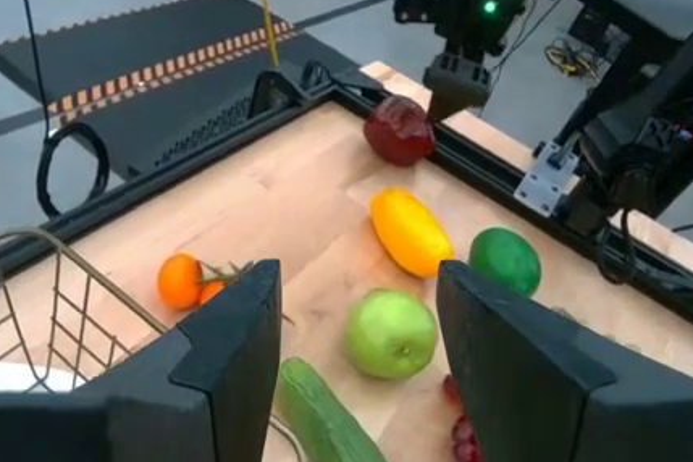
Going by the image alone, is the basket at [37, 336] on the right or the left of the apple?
left
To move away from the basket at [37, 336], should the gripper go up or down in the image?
up
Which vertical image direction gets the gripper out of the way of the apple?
up
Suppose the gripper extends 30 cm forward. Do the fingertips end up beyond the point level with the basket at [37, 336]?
yes
